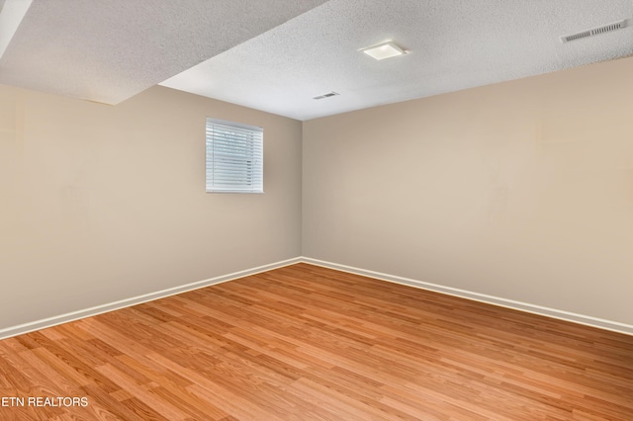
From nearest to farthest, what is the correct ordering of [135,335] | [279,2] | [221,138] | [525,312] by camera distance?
[279,2] → [135,335] → [525,312] → [221,138]

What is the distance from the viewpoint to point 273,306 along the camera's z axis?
367cm

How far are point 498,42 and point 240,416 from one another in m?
3.33

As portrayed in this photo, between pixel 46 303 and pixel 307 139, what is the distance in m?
4.16

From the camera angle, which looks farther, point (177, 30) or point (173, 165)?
point (173, 165)

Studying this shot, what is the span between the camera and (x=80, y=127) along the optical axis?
128 inches

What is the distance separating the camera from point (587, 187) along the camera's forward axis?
327 centimetres

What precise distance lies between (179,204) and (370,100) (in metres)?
2.86

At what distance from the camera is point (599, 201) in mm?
3211

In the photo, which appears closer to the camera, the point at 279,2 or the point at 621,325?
the point at 279,2

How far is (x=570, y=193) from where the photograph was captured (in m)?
3.36

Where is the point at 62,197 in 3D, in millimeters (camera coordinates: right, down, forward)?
(-2448, -129, 3170)

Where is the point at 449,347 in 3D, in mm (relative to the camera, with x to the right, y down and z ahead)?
(1111, 1145, 2744)

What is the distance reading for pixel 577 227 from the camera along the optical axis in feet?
10.9

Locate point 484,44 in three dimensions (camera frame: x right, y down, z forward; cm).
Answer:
(141, -140, 277)

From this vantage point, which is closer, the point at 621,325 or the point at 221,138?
the point at 621,325

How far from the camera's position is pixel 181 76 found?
3.55 metres

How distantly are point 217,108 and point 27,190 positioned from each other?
2.32 m

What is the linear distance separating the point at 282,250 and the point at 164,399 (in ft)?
12.0

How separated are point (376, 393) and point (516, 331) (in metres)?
1.82

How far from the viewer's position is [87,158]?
3.32m

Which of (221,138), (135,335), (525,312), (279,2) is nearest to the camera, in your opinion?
(279,2)

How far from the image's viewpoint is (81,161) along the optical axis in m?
3.28
